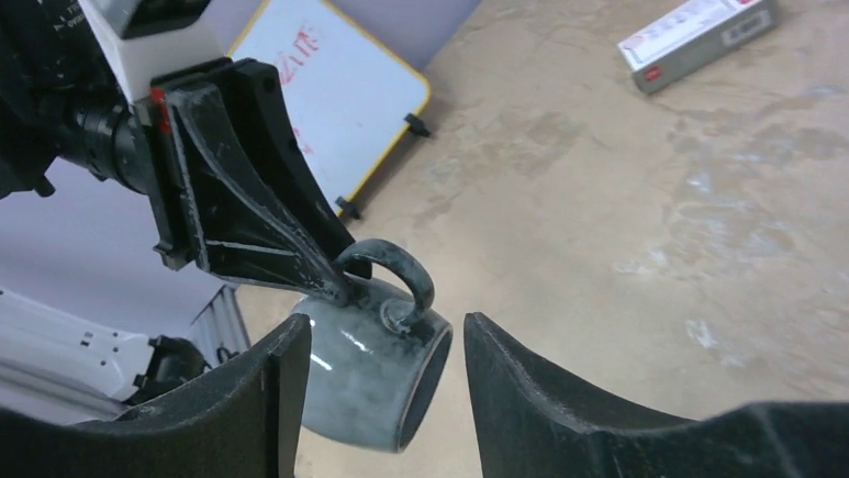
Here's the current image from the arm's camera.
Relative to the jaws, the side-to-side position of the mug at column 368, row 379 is 0.01 metres to the left.
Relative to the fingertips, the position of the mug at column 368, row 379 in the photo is lower.
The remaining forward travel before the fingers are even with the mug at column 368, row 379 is 0.03 metres.
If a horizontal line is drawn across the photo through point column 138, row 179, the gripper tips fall below it.
